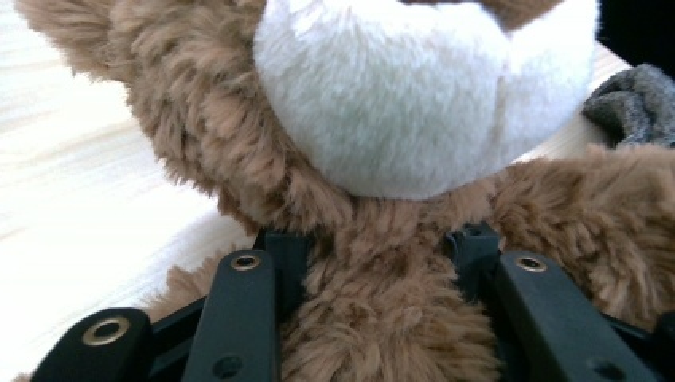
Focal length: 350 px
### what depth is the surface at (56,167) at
0.183 m

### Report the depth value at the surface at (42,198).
0.173 m

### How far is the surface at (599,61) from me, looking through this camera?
0.352 m

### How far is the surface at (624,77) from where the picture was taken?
0.241 m

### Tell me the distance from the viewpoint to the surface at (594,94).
0.281 m

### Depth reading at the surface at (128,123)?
0.206 m

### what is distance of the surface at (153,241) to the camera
0.172 m

